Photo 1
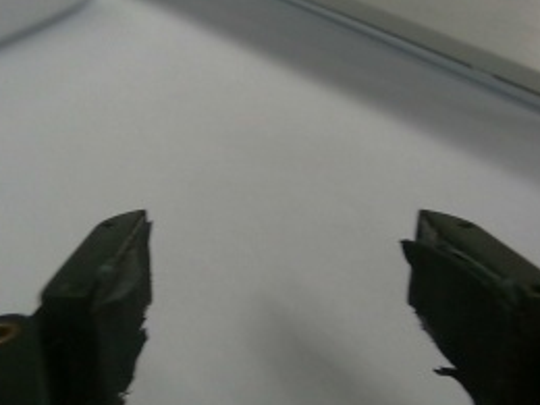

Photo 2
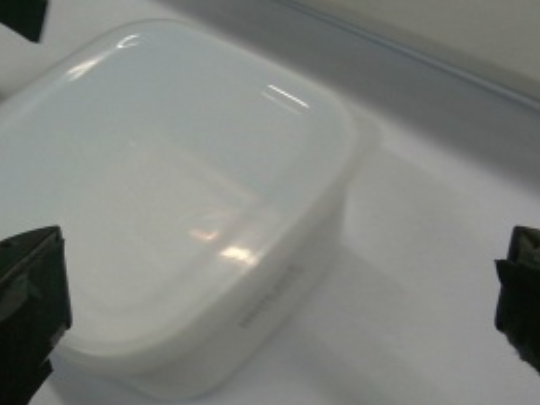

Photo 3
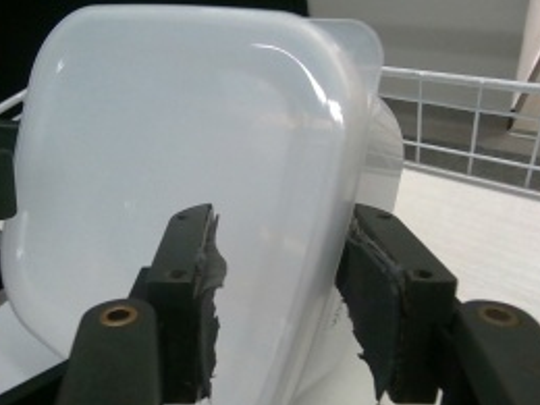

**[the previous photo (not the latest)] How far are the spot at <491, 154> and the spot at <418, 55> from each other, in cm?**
7.3 centimetres

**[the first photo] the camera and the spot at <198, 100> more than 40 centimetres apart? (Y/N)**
N

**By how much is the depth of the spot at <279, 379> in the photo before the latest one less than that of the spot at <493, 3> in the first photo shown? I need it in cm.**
6.3 centimetres

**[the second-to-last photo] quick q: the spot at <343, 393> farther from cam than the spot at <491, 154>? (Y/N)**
N

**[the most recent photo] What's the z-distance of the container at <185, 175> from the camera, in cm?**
14.4 centimetres

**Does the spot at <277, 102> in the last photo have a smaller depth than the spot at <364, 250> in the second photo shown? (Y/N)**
Y

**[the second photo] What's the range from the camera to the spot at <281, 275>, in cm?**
18.7 centimetres

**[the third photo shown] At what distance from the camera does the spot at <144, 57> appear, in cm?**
15.7 centimetres

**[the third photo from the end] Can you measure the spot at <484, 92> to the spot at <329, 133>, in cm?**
7.6 centimetres

